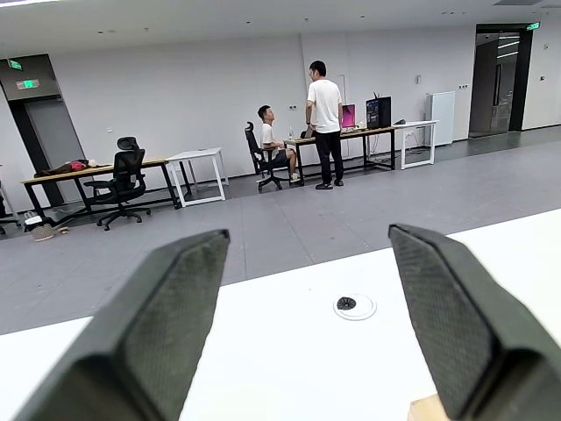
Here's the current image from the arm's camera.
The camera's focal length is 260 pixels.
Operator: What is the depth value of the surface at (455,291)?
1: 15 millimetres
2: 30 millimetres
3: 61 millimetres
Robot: 3
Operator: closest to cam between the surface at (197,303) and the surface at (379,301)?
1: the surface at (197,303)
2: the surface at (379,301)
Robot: 1
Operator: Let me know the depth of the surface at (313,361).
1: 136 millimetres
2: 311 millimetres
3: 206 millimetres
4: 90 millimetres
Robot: 2
